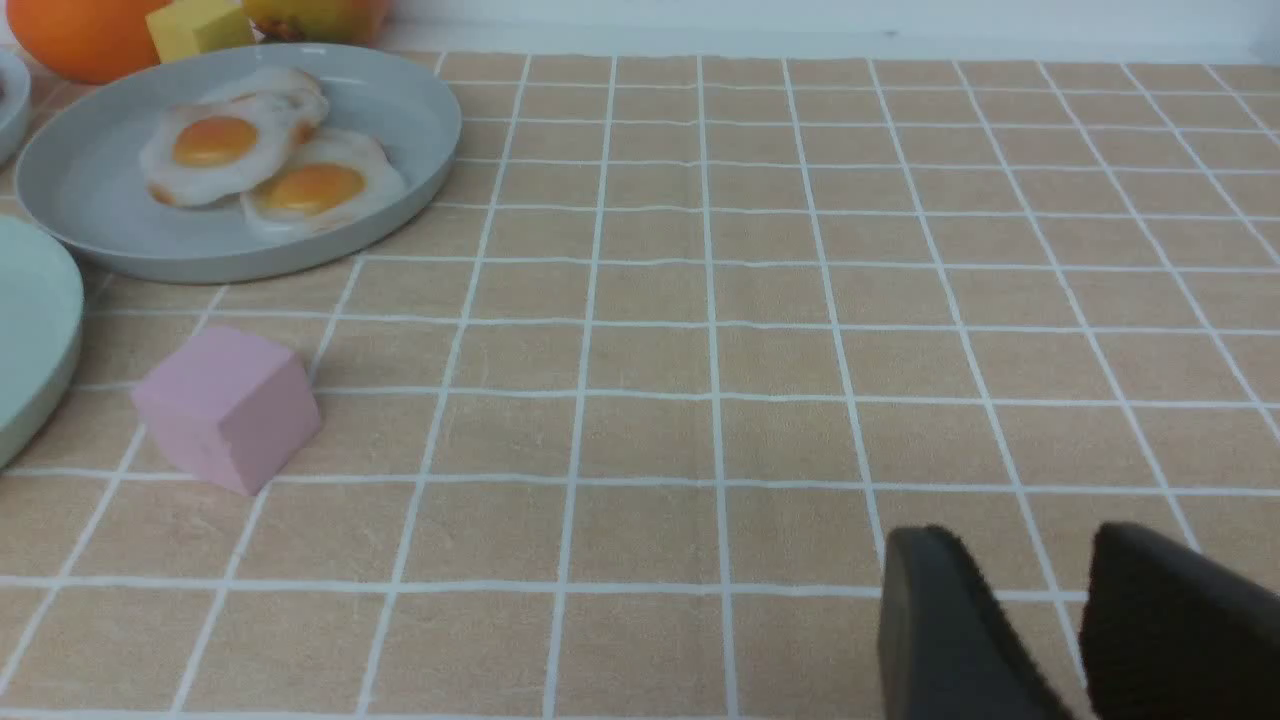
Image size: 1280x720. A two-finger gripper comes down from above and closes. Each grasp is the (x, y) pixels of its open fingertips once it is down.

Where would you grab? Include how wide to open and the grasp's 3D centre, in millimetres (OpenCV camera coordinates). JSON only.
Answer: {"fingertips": [[92, 450], [382, 398]], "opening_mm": 89, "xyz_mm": [-136, 15, 297]}

